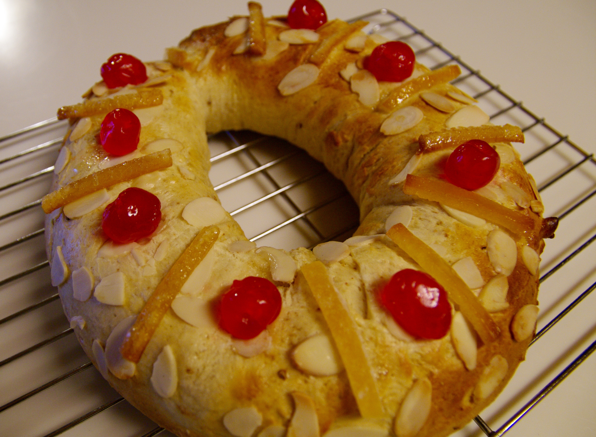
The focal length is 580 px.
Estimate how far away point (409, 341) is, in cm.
16.9
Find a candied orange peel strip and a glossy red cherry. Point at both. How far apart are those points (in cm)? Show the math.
Candied orange peel strip: at (345, 340), depth ≈ 16.2 cm
Glossy red cherry: at (418, 303), depth ≈ 16.5 cm
Difference across the image ≈ 2.3 cm
Depth difference = 16.5 - 16.2 = 0.3 cm
Distance = sqrt(difference across the image^2 + depth difference^2) = sqrt(2.3^2 + 0.3^2) = 2.3 cm
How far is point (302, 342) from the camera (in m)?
0.168
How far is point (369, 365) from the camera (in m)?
0.166
